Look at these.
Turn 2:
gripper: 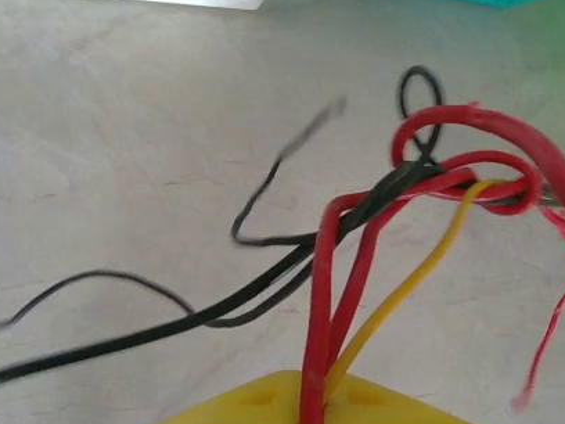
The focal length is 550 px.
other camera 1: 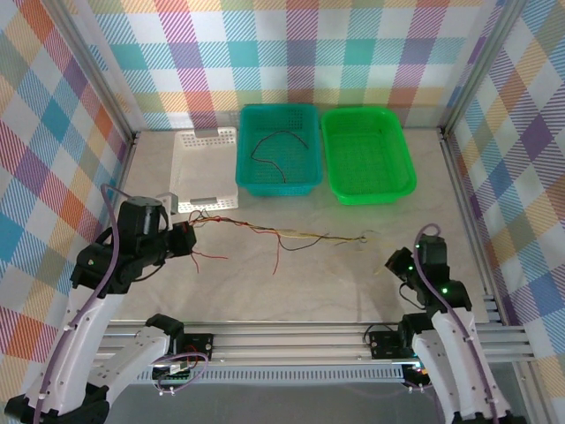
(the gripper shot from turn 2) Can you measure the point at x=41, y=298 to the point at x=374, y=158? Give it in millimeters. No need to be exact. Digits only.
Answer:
235
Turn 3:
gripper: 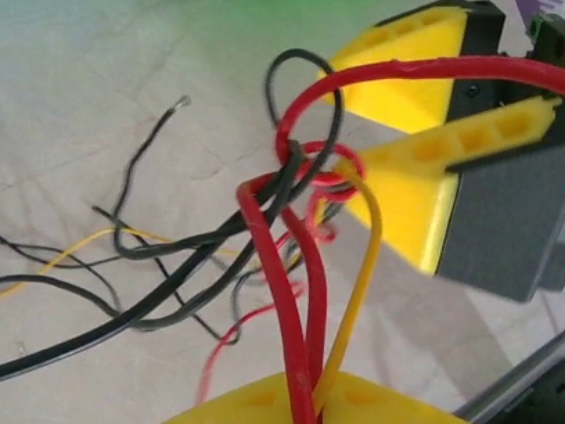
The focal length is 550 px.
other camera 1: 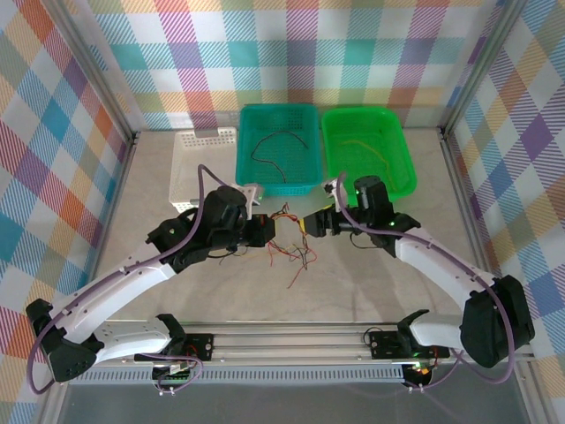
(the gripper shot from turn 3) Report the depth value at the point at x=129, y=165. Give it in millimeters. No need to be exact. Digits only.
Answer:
344
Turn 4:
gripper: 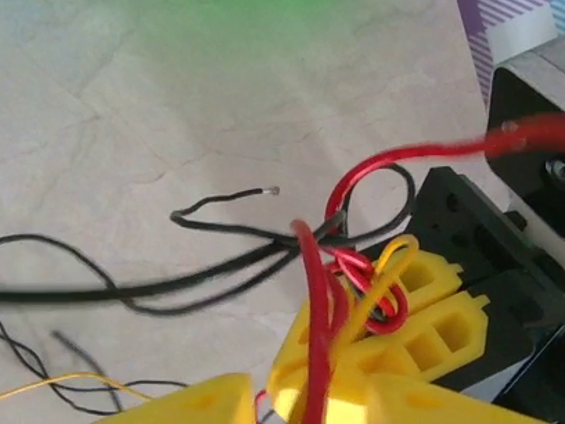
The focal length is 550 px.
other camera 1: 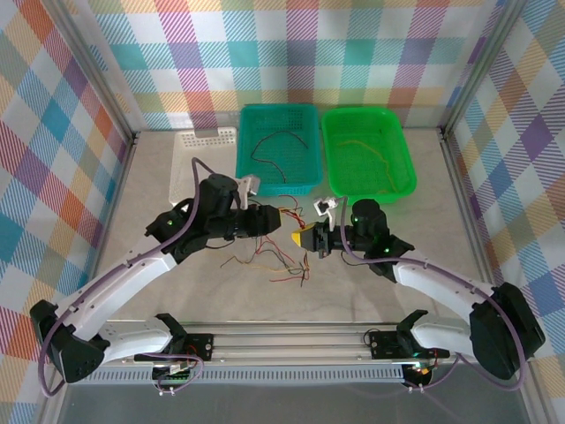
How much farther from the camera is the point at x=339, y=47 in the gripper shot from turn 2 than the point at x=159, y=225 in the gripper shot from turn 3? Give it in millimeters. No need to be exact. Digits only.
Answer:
55
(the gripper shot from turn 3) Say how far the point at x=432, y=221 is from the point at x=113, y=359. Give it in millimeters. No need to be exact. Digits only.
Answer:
234
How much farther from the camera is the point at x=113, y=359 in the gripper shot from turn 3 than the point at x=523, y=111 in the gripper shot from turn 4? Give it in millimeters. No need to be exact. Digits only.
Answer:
171
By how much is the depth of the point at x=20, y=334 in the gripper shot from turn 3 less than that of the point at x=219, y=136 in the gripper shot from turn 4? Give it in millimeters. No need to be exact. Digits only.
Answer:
101
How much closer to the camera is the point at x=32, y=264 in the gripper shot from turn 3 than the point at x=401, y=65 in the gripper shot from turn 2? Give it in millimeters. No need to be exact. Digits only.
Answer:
111
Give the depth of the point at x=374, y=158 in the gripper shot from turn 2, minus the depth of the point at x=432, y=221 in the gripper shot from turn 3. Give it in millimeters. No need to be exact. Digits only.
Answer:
250
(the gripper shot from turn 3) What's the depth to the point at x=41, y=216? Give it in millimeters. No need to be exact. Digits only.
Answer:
312
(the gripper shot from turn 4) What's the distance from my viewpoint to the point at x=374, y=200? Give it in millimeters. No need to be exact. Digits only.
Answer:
493
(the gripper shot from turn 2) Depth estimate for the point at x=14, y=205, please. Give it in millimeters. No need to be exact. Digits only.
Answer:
316
